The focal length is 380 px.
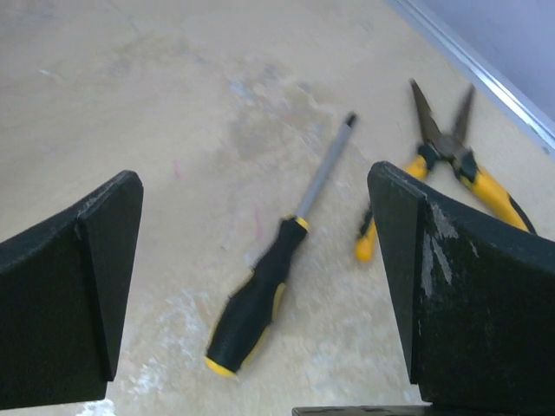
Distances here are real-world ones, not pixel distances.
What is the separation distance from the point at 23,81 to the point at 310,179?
298 mm

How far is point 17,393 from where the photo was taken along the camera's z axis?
0.071m

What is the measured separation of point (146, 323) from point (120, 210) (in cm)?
14.5

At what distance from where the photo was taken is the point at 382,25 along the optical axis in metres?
0.393

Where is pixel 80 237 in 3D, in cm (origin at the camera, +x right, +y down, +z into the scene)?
(-5.3, 0.8, 9.7)

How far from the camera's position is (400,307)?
0.378 ft

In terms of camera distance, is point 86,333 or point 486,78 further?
point 486,78

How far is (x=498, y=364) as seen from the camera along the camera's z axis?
0.073m

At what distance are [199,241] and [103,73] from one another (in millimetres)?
211

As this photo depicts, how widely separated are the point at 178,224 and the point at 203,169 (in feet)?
0.169

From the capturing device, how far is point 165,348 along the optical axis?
23.4 cm

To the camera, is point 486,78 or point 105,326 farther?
point 486,78

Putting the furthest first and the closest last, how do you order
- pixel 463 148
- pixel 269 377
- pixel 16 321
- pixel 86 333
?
pixel 463 148
pixel 269 377
pixel 86 333
pixel 16 321

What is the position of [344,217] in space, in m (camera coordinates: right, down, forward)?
(0.049, 0.007, 0.282)

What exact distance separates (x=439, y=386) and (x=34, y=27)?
1.605 feet

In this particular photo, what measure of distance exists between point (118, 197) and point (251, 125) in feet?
0.713

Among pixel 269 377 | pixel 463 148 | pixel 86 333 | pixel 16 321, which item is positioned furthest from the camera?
pixel 463 148

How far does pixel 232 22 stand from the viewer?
15.45 inches

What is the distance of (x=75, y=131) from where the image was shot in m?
0.321

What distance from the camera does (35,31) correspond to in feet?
1.271

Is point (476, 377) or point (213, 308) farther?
point (213, 308)

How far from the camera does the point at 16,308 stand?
7.1 centimetres

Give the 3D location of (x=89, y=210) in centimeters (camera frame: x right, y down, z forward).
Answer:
(-5.5, 0.1, 10.5)
